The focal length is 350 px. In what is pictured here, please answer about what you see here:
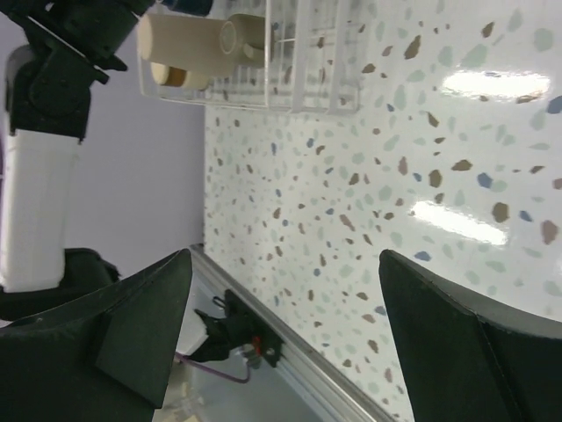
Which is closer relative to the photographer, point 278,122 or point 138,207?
point 278,122

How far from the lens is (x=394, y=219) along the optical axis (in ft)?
1.35

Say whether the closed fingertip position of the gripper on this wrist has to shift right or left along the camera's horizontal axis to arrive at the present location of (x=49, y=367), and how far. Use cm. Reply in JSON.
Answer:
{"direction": "left", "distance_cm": 4.2}

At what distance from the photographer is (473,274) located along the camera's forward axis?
0.35 m

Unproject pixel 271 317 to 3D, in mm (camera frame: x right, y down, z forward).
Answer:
(-31, 193, 656)

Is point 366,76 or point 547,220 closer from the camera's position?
point 547,220

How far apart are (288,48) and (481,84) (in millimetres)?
292

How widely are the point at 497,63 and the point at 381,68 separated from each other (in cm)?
12.5

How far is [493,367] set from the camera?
0.07 meters

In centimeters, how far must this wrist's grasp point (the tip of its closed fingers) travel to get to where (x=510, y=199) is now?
26.2

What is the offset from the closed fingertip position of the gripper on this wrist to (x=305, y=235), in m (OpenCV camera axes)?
(0.028, 0.012, 0.396)

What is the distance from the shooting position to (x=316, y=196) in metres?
0.51

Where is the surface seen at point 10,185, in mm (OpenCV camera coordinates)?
(-256, -28, 315)

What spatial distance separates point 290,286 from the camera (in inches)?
23.50

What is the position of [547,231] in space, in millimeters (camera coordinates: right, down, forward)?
(223, 13, 293)

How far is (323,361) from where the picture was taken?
1.834ft

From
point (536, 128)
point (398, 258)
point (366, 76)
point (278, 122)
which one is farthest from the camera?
point (278, 122)

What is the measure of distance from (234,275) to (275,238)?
18.9 centimetres

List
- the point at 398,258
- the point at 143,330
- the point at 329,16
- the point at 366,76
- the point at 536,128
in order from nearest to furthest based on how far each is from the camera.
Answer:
1. the point at 143,330
2. the point at 398,258
3. the point at 536,128
4. the point at 366,76
5. the point at 329,16

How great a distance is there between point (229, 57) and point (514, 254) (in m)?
0.41

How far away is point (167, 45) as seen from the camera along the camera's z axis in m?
0.47

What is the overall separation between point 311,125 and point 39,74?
0.32 m

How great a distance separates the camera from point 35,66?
0.915 ft

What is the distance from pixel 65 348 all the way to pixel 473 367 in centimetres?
8.4

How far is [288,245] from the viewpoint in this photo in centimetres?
58.4

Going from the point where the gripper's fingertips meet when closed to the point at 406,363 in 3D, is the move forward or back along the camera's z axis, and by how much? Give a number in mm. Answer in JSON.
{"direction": "back", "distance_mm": 32}

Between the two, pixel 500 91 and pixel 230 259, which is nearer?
pixel 500 91
